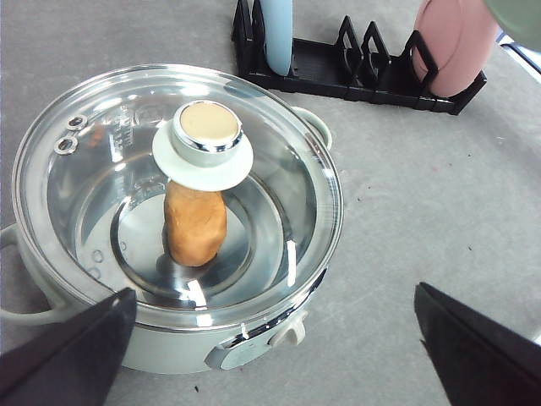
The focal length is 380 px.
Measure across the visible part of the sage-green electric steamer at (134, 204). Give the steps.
Real size ≈ 22.9 cm
Opposite edges: (14, 162), (324, 272)
Size in pixels = sqrt((324 - 14)^2 + (272 - 162)^2) = 329 px
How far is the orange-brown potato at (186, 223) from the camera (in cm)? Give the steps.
Real size ≈ 5.3 cm
Opposite edges: (165, 223), (226, 223)
Size in pixels = 226 - 165 = 61 px
Depth = focal length * real size / size in pixels = 380 * 5.3 / 61 = 33.0 cm
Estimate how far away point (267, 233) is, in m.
0.408
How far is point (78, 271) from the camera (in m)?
0.243
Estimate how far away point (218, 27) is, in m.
0.652
